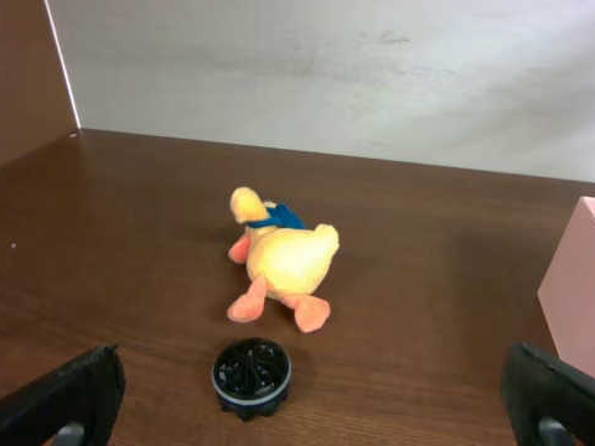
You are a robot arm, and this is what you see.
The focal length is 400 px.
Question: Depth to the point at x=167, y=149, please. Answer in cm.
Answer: 63.5 cm

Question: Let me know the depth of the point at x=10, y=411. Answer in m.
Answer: 0.065 m

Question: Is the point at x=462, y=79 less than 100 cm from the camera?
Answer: Yes

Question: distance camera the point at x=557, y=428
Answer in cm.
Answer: 7.9 cm

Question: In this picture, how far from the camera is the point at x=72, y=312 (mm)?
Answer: 341 mm

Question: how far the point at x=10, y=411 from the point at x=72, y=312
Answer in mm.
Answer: 314 mm

